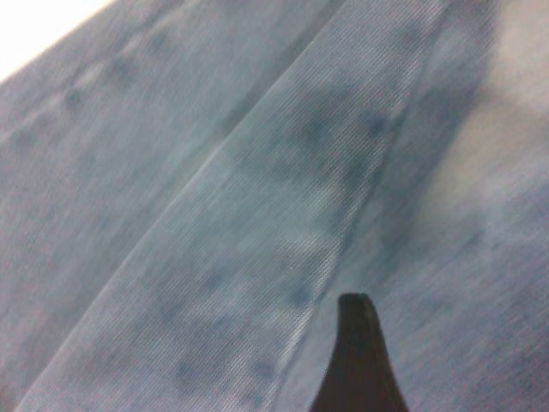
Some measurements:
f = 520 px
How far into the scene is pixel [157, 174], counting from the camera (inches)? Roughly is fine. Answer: 7 in.
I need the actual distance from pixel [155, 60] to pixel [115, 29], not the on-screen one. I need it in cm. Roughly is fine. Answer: 2 cm.
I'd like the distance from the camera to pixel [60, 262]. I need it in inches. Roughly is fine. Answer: 7 in.
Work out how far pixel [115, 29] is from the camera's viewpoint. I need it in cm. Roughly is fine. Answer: 18 cm.
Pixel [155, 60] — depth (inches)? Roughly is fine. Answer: 7 in.
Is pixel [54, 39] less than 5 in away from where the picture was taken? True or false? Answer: False.
